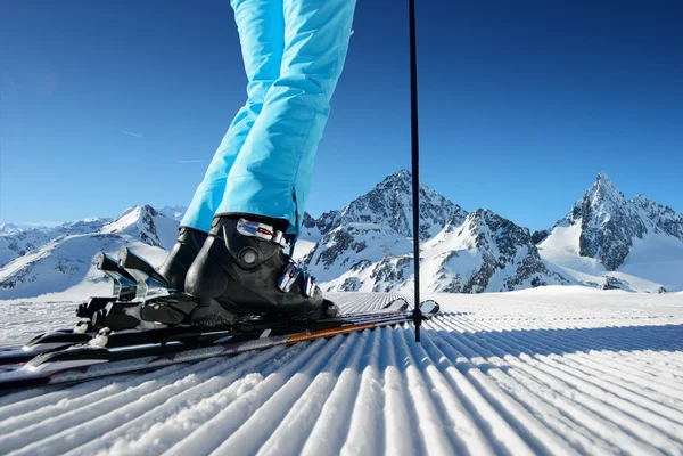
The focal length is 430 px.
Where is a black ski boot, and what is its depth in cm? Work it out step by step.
Position in the image: (252, 275)
Edge pixels: (197, 255), (336, 307)
Apparent size = sqrt((336 - 197)**2 + (307 - 255)**2) = 148 px
Physical size ~ 27.0 cm
Distance = focal length * physical size / apparent size = 430 * 27.0 / 148 = 78.4 cm
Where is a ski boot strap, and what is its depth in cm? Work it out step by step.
Position in the image: (262, 231)
Edge pixels: (237, 222), (288, 242)
Apparent size = sqrt((288 - 237)**2 + (242 - 222)**2) = 55 px
Physical size ~ 10.0 cm
Distance = focal length * physical size / apparent size = 430 * 10.0 / 55 = 78.2 cm
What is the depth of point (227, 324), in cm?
77.9
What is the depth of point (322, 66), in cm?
79.6
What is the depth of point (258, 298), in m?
0.784
